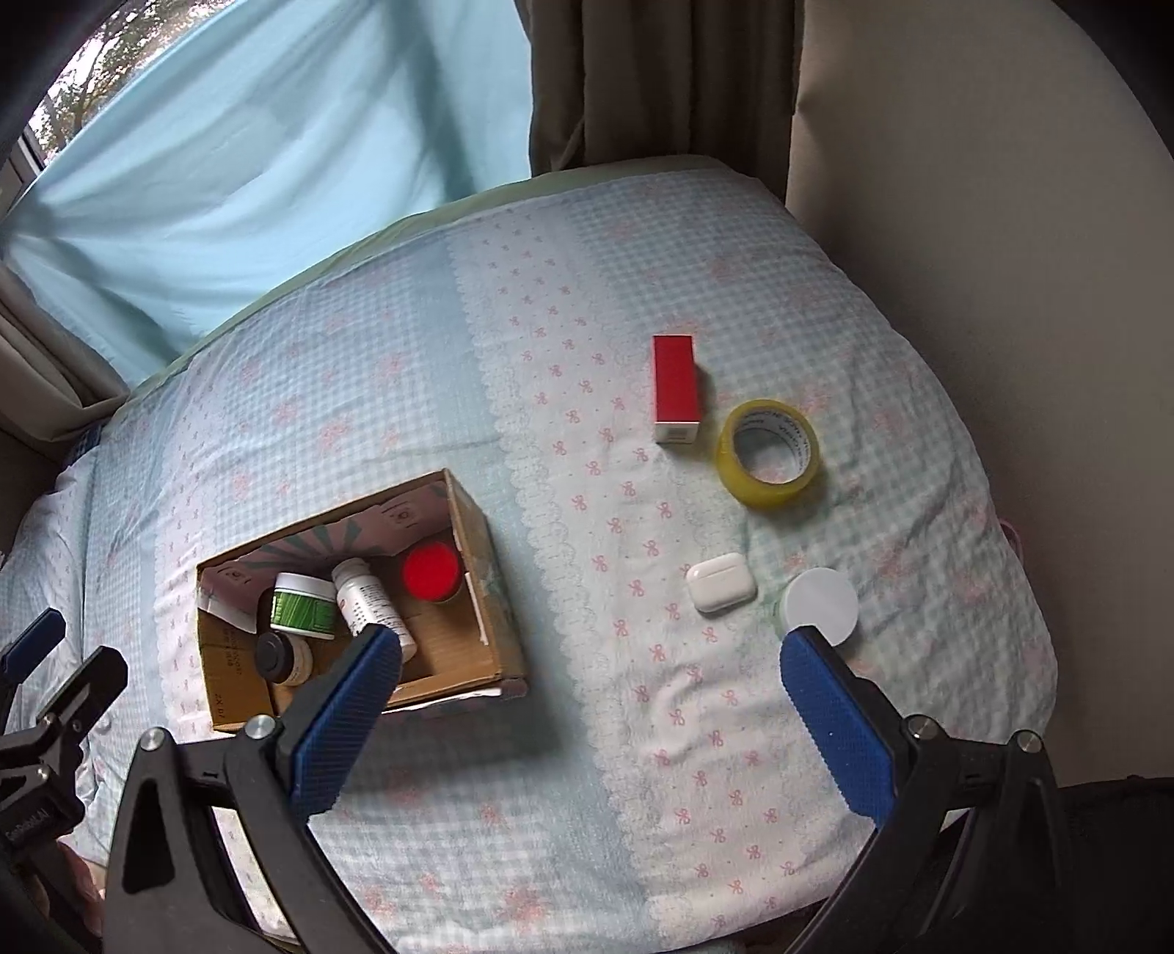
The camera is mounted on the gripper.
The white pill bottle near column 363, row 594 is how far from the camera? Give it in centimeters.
36.4 cm
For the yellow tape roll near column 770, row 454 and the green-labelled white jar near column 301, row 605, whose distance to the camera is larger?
the yellow tape roll
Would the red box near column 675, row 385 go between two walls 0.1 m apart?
yep
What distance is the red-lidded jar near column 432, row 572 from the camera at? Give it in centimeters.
36.8 cm
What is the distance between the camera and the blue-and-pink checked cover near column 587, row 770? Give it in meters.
0.332 m
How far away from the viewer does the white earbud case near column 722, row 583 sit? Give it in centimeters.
36.9 cm
